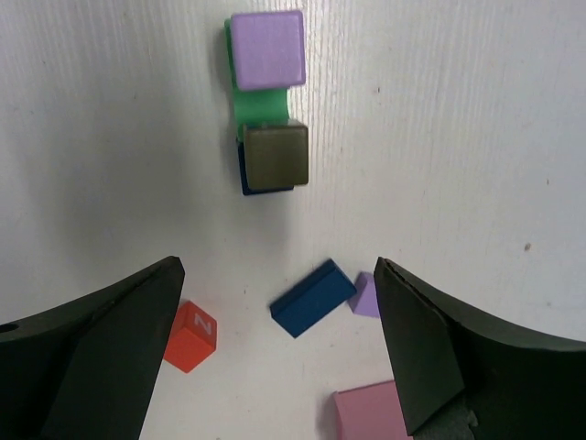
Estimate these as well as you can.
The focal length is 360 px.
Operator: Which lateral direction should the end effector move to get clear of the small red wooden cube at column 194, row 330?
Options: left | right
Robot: right
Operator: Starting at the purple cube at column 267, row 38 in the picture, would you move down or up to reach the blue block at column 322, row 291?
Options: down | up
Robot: down
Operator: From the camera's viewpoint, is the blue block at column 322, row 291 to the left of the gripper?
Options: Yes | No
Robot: No
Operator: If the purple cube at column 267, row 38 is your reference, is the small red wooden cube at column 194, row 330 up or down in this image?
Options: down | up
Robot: down
